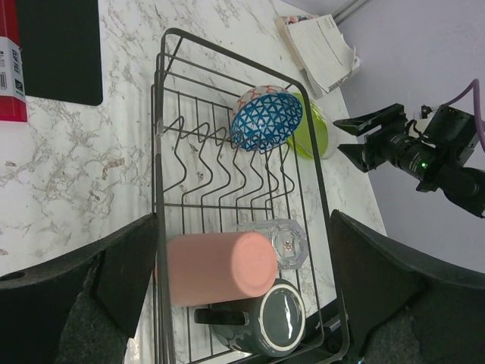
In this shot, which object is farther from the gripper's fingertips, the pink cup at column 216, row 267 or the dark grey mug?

the dark grey mug

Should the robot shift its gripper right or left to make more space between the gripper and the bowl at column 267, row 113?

left

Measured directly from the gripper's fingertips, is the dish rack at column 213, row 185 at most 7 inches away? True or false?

false

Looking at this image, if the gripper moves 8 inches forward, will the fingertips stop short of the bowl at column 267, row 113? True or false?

true

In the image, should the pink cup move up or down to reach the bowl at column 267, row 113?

up

